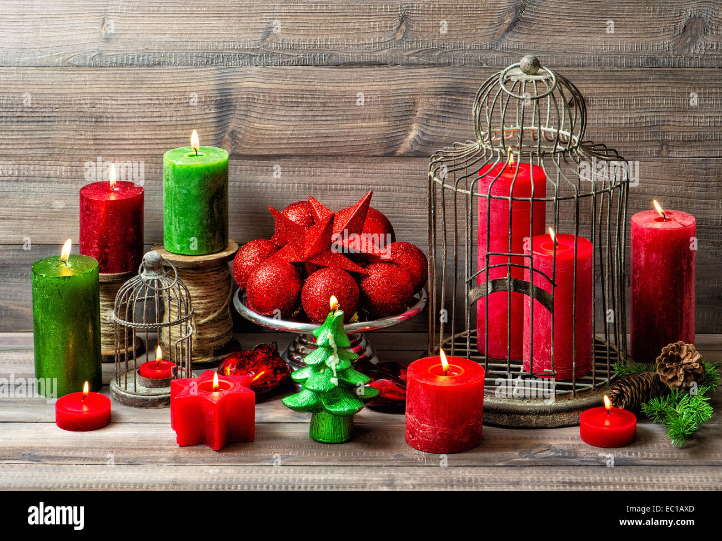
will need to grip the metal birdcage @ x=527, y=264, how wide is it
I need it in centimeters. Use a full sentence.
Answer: The metal birdcage @ x=527, y=264 measures 20 centimeters across.
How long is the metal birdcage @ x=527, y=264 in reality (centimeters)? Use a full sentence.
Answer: A ruler laid along the metal birdcage @ x=527, y=264 would read about 37 centimeters.
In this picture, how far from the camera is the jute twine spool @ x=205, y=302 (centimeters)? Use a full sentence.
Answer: The camera's distance to the jute twine spool @ x=205, y=302 comes out to 145 centimeters.
